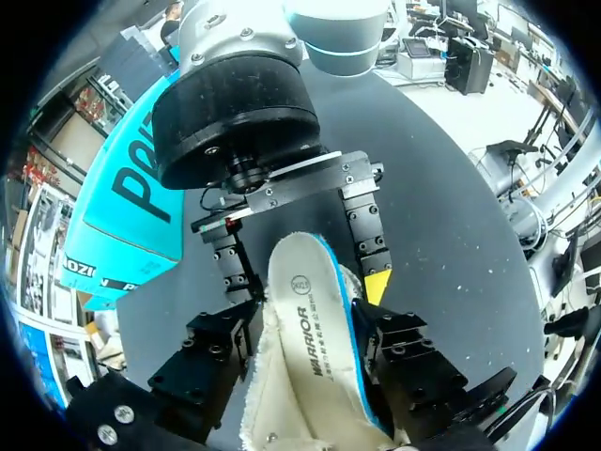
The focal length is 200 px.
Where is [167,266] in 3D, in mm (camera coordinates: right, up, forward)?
(-191, -48, 221)

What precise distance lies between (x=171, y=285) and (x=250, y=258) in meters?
0.138

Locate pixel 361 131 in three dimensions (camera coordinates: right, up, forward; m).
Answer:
(0.070, 0.129, 0.226)

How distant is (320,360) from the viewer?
0.330 ft

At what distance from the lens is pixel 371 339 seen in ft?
0.253

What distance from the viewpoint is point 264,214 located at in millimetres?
217

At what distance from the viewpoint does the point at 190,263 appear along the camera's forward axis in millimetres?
224

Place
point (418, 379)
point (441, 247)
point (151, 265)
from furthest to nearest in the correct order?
point (151, 265) → point (441, 247) → point (418, 379)

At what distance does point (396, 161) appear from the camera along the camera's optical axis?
19.7 centimetres

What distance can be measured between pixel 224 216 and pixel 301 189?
55mm

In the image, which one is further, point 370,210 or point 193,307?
point 193,307

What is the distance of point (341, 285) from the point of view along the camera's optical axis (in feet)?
0.342

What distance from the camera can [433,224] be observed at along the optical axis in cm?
16.3

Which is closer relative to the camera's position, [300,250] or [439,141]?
[300,250]

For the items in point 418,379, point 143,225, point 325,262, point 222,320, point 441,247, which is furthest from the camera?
point 143,225

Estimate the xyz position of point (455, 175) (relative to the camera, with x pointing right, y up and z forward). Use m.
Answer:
(0.169, 0.063, 0.172)

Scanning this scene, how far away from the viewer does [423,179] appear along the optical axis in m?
0.181

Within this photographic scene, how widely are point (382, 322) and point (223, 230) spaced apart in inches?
4.39

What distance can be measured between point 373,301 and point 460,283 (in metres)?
0.096

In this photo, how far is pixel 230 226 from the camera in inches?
5.12

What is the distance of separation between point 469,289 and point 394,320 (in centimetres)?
12.3

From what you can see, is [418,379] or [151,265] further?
[151,265]

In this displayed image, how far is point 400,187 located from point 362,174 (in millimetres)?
102
